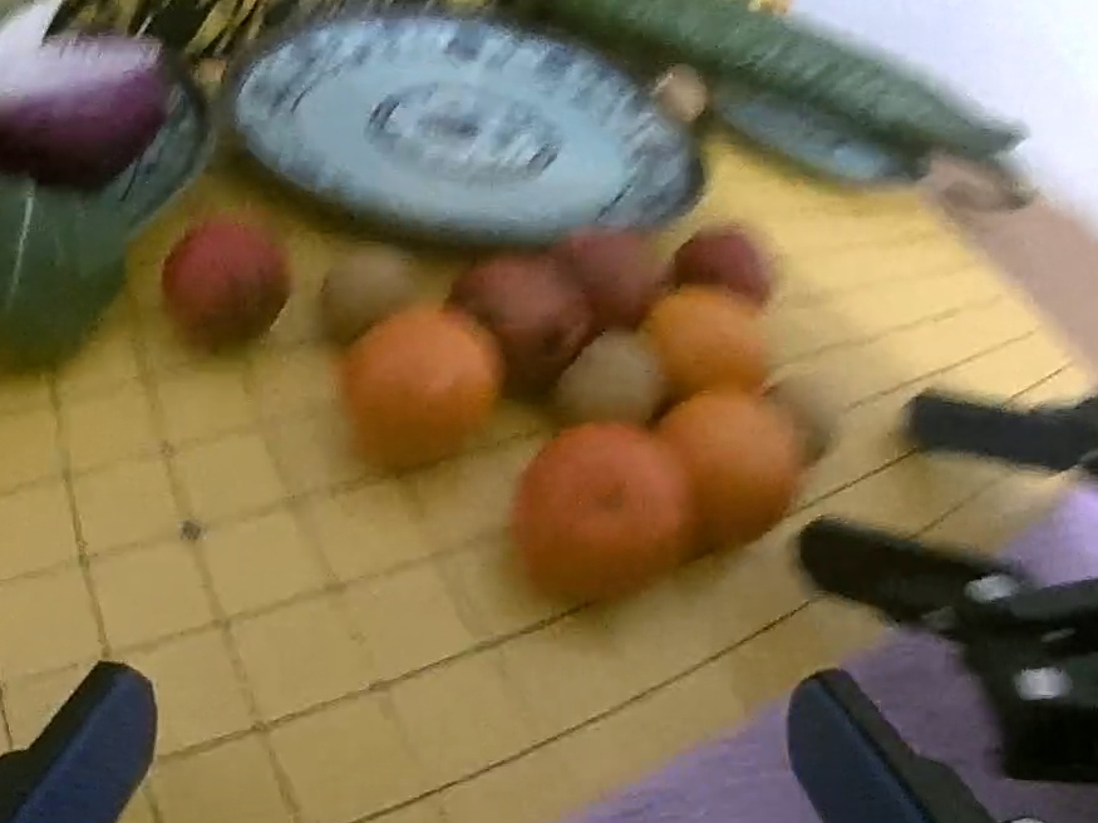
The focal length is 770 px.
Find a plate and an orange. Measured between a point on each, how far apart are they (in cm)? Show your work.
Plate: pixel (474, 131), depth ≈ 26.2 cm
Orange: pixel (419, 380), depth ≈ 15.3 cm
Gap in the image plane ≈ 10.3 cm
Depth gap = 26.2 − 15.3 = 10.9 cm
Distance = √(gap in the image plane² + depth gap²) = √(10.3² + 10.9²) = 15.0 cm
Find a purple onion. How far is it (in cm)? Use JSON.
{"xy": [77, 108], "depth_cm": 15.7}
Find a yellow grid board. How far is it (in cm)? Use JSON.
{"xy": [377, 708], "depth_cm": 13.6}
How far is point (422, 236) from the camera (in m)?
0.222
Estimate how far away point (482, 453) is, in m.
0.177
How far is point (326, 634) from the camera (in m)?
0.143
